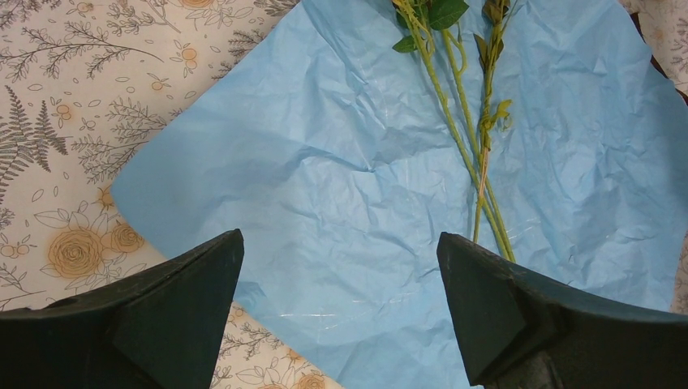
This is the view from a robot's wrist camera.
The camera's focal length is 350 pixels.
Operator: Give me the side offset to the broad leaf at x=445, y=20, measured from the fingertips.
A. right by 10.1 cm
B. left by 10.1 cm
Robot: A
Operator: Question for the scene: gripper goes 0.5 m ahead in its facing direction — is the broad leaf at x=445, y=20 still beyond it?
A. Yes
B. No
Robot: B
